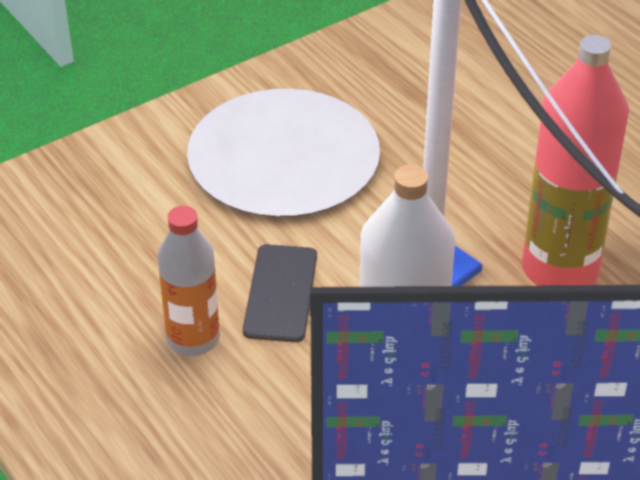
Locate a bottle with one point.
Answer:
(563, 184)

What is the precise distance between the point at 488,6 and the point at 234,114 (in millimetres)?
540

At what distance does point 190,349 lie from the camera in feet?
5.276

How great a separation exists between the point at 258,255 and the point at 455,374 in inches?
24.45

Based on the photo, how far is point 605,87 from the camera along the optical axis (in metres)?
1.508

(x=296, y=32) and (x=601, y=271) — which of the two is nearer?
(x=601, y=271)

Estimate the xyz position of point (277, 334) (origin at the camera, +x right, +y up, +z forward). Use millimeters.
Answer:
(-46, -102, 1627)

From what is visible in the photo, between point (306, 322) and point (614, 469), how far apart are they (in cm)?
51.1

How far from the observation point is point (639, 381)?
1.128 meters

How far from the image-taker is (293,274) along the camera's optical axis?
1.691m

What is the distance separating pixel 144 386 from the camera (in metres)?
1.586

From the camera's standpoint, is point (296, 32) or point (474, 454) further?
point (296, 32)

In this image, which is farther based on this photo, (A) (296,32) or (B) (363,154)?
(A) (296,32)

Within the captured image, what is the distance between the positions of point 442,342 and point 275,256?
63.3cm

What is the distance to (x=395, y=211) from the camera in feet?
4.492

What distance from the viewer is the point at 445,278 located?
4.629 feet

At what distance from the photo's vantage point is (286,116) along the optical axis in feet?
6.199

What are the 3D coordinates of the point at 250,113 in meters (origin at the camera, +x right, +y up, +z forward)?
(-0.087, 0.158, 1.888)
